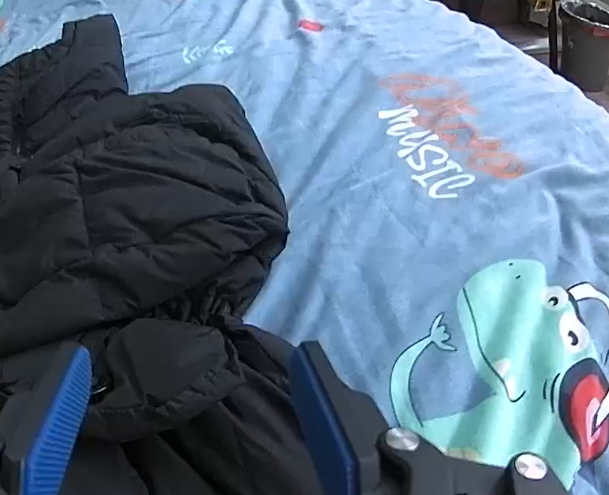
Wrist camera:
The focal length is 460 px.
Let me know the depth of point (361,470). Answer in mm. Somewhere near 75 millimetres.
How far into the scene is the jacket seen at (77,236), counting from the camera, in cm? Somewhere near 28.8 centimetres.
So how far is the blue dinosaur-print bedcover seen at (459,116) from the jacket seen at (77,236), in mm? 388 millimetres
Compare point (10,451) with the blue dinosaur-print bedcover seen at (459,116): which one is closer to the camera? Point (10,451) is nearer the lens.
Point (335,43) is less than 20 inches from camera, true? No
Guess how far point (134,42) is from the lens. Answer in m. Its depth is about 0.706 metres.
